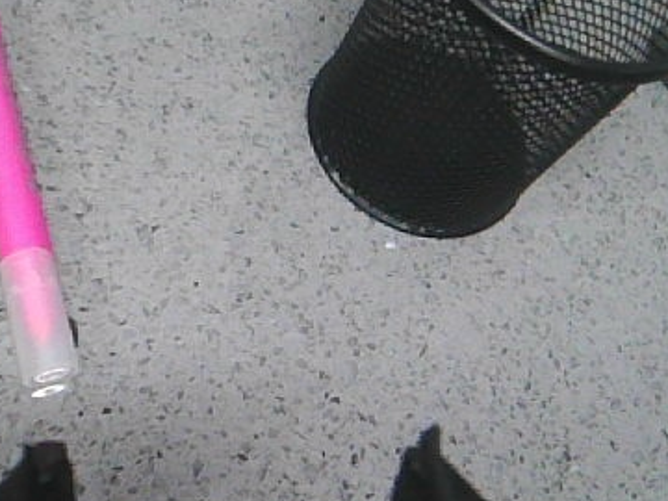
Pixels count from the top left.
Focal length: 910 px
The distance from the camera to pixel <383, 221> is 30cm.
Ranking pixel <626, 84> and pixel <635, 101> by depth, the farther comes out as pixel <635, 101>.
Taking depth into account, pixel <190, 305> and pixel <266, 110> are 8cm apart.
Pixel <190, 305> sits 27cm from the camera.
The z-distance from the camera to pixel <325, 288> is 29cm.
The vector from pixel <635, 101> to pixel <342, 56> has a length of 14cm.
